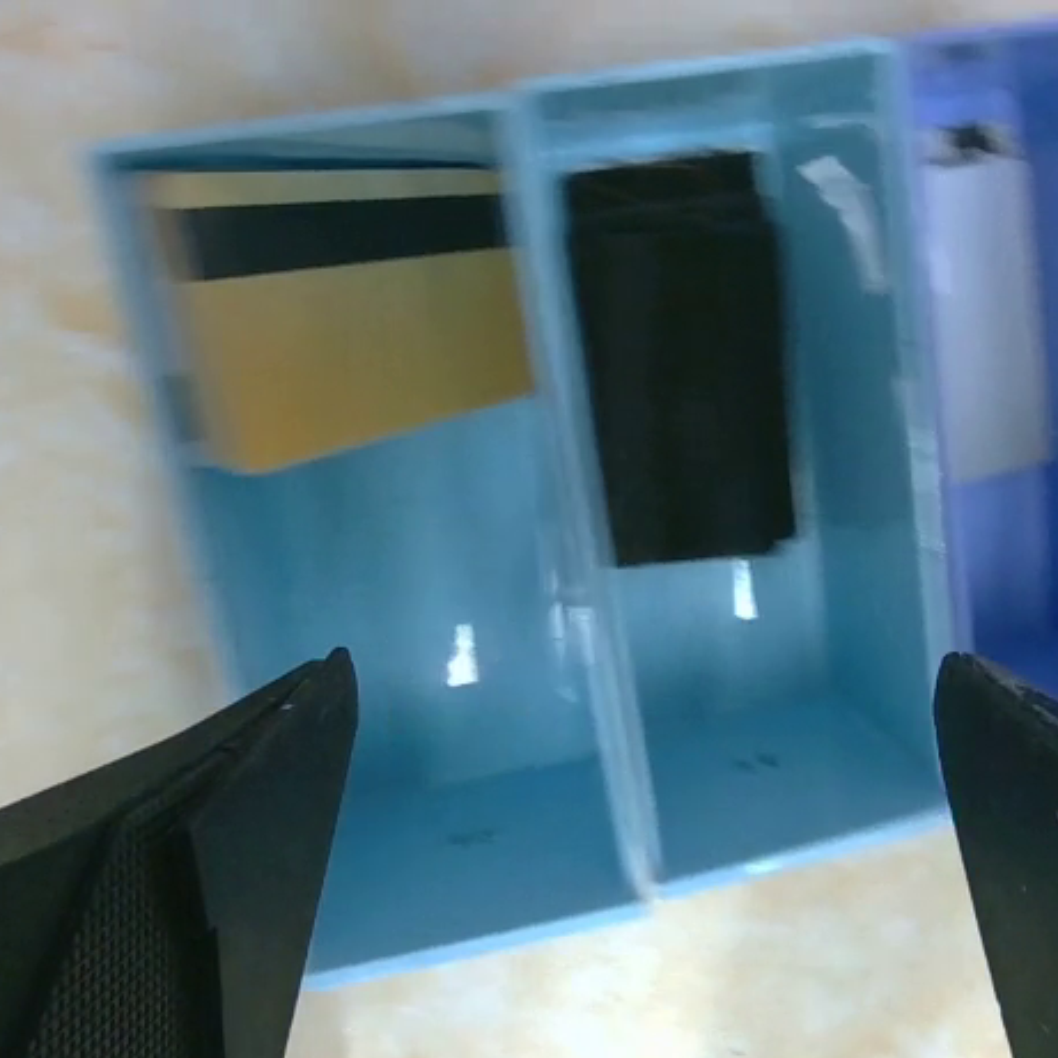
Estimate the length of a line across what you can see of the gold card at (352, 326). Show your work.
Real size ~ 5.5 cm
Edges: (319, 170), (377, 440)
Size in the image = sqrt((377 - 319)**2 + (440 - 170)**2) = 276 px
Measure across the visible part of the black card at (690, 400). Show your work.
Real size ~ 10.3 cm
Edges: (663, 159), (708, 559)
Size in the image = sqrt((708 - 663)**2 + (559 - 159)**2) = 403 px
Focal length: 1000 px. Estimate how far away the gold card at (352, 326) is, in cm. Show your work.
Depth = focal length * real size / size in the image = 1000 * 5.5 / 276 = 19.9 cm
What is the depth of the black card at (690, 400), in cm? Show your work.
Depth = focal length * real size / size in the image = 1000 * 10.3 / 403 = 25.6 cm
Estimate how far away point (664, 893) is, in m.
0.213
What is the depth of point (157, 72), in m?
0.226
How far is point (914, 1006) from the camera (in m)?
0.333
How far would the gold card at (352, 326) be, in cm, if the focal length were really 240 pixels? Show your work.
Depth = focal length * real size / size in the image = 240 * 5.5 / 276 = 4.8 cm
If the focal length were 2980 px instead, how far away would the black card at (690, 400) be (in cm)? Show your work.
Depth = focal length * real size / size in the image = 2980 * 10.3 / 403 = 76.2 cm
